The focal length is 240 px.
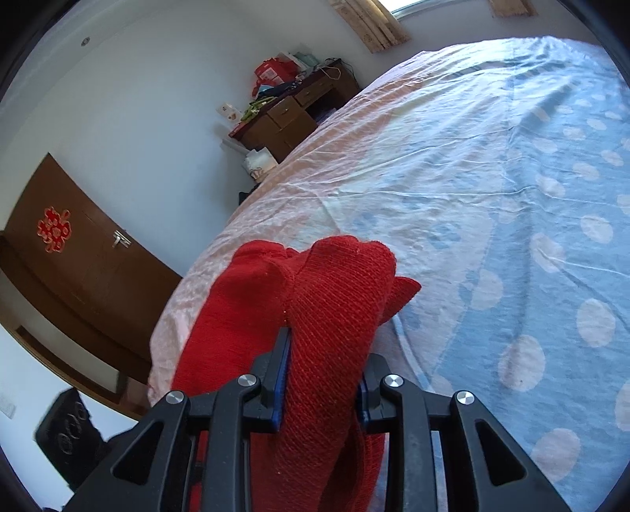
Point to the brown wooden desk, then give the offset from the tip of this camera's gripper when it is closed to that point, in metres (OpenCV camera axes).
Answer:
(299, 106), offset (-0.124, -1.270, 1.380)

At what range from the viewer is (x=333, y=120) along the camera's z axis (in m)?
0.548

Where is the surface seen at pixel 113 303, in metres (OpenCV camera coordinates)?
(-1.548, 0.246, 1.356)

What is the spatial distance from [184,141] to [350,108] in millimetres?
1662

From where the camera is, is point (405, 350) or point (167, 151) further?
point (167, 151)

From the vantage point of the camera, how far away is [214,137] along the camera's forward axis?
1.686m

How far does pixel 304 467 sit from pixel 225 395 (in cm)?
4.2

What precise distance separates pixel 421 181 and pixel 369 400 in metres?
0.212

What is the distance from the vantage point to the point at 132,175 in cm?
135.0

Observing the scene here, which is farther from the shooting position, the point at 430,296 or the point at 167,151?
the point at 167,151

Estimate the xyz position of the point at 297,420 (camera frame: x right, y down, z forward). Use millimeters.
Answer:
(-7, 52, 74)

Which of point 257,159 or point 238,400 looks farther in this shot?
point 257,159

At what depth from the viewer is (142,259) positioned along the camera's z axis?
4.754 feet

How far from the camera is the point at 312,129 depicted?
1.616 meters

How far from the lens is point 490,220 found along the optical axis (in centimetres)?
13.7

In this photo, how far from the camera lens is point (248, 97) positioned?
175.3 centimetres

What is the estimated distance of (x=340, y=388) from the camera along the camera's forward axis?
78mm

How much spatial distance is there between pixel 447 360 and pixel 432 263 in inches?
2.74
